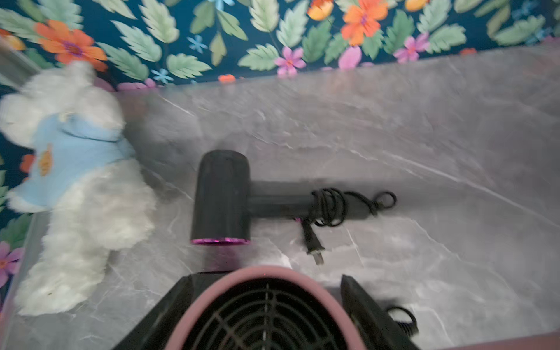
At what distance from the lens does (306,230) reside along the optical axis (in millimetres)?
276

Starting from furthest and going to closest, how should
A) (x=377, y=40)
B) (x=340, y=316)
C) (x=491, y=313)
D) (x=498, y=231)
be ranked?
1. (x=377, y=40)
2. (x=498, y=231)
3. (x=491, y=313)
4. (x=340, y=316)

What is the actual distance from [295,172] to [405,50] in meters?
0.314

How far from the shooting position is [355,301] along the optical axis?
0.077 metres

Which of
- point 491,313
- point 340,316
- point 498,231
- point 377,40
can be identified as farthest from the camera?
point 377,40

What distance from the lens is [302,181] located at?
31.5 centimetres

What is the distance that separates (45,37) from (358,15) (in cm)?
50.2

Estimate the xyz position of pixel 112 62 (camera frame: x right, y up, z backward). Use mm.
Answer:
(-285, 193, -353)

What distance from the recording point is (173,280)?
0.883ft

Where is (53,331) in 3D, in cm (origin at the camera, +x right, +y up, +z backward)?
(-28.1, -18.9, -25.2)

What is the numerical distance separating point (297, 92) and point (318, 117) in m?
0.068

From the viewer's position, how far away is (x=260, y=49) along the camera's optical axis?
0.353 m

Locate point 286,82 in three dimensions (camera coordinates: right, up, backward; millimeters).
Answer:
(32, 178, -394)

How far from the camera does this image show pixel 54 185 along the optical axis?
238 millimetres

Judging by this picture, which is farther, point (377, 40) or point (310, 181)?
point (377, 40)

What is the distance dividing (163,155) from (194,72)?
0.165 metres

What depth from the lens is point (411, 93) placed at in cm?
37.5

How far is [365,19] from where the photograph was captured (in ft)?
1.064

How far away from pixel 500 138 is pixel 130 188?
55.2cm

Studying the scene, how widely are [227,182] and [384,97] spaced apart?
0.335 meters

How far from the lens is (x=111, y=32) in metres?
0.311

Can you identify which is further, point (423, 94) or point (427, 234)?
point (423, 94)

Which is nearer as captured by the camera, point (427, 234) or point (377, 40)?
point (427, 234)
